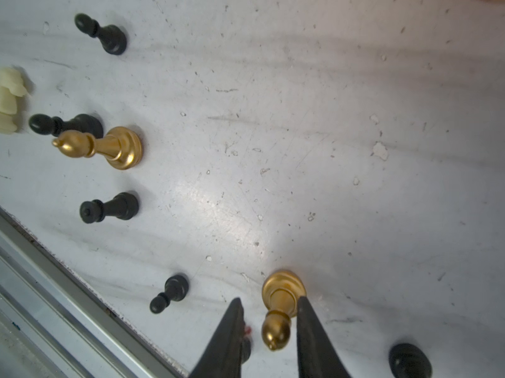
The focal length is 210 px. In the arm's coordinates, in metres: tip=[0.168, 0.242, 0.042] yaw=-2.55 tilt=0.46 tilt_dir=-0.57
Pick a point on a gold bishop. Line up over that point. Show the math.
Gold bishop: at (105, 147)
Where the gripper would land: (277, 288)
Gap right in the picture ≈ -0.098 m
Gap up in the picture ≈ 0.071 m
Picture right, in the arm's axes = (cos(yaw), sin(yaw)) = (cos(-2.55), sin(-2.55)) = (-0.830, -0.558)
Picture up, in the arm's axes = (-sin(yaw), cos(yaw)) = (0.558, -0.830)
Move = gap right * picture right + gap up * picture up = -0.098 * (-0.830, -0.558) + 0.071 * (0.558, -0.830) = (0.121, -0.004) m
New position = tip + move = (0.168, 0.242) + (0.121, -0.004) = (0.289, 0.238) m
Length of the move = sqrt(0.121^2 + (-0.004)^2) = 0.121 m
Already lined up (within 0.02 m)? 0.121 >= 0.02, so no
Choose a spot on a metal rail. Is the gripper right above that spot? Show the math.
Metal rail: at (40, 278)
Where the gripper would land: (277, 288)
Gap right in the picture ≈ -0.196 m
Gap up in the picture ≈ -0.021 m, after correcting for the viewing angle (in raw pixels, the point is above the landing spot)
Picture right, in the arm's axes = (cos(yaw), sin(yaw)) = (cos(-2.55), sin(-2.55)) = (-0.830, -0.558)
Picture up, in the arm's axes = (-sin(yaw), cos(yaw)) = (0.558, -0.830)
Move = gap right * picture right + gap up * picture up = -0.196 * (-0.830, -0.558) + (-0.021) * (0.558, -0.830) = (0.151, 0.127) m
New position = tip + move = (0.168, 0.242) + (0.151, 0.127) = (0.319, 0.369) m
Length of the move = sqrt(0.151^2 + 0.127^2) = 0.197 m
Lined up (within 0.02 m)? 0.197 >= 0.02, so no
